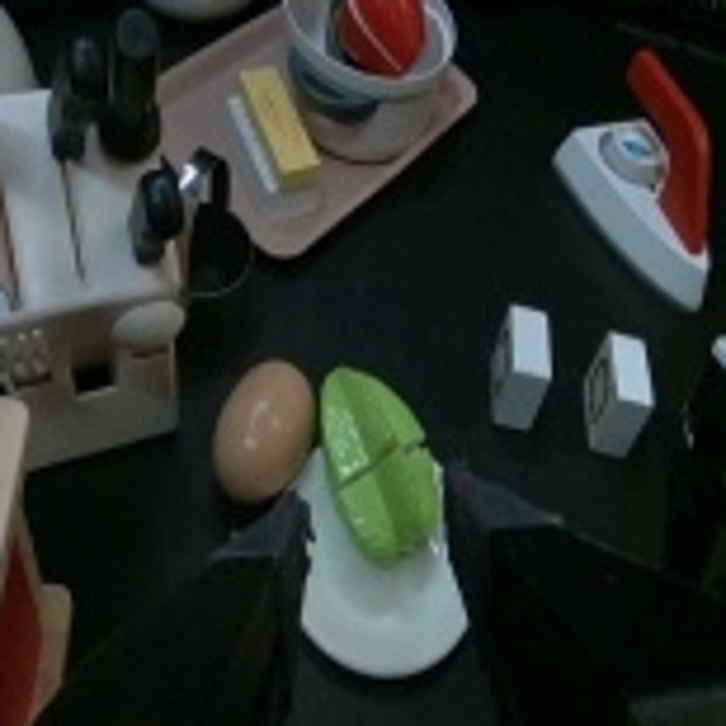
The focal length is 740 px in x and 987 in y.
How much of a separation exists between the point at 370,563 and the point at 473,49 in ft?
1.27

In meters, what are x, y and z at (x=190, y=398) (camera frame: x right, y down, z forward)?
(-0.093, 0.015, 0.399)

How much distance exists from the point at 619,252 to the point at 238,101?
279 millimetres

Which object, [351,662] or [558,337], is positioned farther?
[558,337]

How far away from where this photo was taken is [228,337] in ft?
1.39

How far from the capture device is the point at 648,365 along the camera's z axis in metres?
0.43

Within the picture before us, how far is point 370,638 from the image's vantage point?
1.111 feet

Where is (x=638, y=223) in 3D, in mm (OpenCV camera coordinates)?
(191, -72, 514)

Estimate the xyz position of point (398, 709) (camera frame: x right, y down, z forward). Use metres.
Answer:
(0.016, 0.118, 0.330)

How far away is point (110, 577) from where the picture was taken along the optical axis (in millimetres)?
341

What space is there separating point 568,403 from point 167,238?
0.26m

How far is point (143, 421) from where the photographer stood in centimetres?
37.0

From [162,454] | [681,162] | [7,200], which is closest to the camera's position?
[7,200]

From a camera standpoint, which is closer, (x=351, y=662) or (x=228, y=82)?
(x=351, y=662)

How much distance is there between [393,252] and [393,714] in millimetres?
236

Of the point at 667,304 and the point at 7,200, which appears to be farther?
the point at 667,304

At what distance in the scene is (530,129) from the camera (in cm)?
58.1

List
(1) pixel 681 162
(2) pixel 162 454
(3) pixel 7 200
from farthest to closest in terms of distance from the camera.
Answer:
(1) pixel 681 162 → (2) pixel 162 454 → (3) pixel 7 200

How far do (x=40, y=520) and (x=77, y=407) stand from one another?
0.05 meters

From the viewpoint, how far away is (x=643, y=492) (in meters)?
0.42

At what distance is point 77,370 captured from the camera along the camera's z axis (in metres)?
0.34

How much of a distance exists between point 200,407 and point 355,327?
4.07 inches

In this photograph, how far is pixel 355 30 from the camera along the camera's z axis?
1.650ft
